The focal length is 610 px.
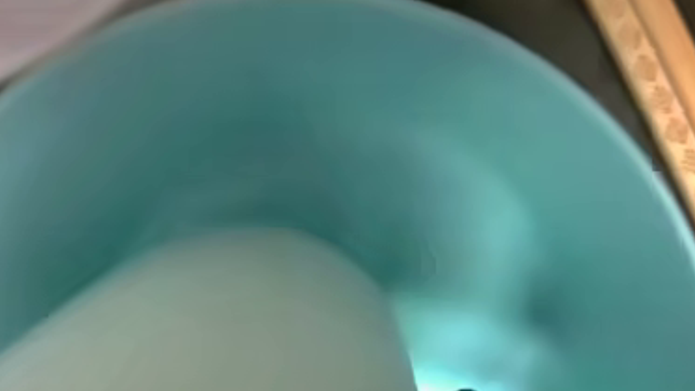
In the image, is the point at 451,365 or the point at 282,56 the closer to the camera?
the point at 282,56

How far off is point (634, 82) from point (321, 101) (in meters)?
0.063

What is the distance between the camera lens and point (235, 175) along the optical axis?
11.5 cm

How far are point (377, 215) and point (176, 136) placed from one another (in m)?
0.038

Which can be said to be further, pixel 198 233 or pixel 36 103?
pixel 198 233

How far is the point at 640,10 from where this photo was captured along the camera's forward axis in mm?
114

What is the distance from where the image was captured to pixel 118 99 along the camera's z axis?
0.310 ft

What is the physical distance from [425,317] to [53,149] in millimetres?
71

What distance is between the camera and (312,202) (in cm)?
11.8

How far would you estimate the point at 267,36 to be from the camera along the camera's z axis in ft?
0.304

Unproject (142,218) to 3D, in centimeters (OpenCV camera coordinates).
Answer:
(-3.5, 0.4, 11.0)

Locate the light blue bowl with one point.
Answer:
(600, 228)

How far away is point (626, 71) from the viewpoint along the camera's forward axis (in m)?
0.116

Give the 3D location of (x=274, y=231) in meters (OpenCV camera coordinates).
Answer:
(-0.013, 0.007, 0.117)

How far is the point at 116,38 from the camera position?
8.7 centimetres

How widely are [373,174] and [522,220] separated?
0.029 metres

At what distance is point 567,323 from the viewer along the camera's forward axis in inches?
4.23
